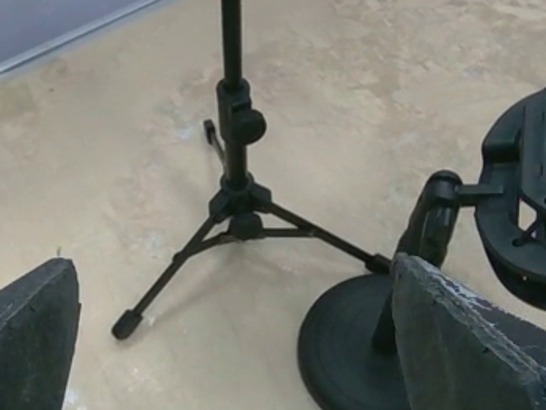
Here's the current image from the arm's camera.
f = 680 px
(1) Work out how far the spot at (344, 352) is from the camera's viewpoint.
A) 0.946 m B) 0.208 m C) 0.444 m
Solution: C)
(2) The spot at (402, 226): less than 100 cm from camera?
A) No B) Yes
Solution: B)
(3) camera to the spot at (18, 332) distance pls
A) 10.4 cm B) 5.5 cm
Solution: A)
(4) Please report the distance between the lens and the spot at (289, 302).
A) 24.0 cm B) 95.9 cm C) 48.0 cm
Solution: C)
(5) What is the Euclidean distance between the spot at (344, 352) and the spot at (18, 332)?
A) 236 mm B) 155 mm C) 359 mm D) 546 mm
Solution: C)
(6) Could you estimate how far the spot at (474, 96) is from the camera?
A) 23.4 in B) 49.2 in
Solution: A)
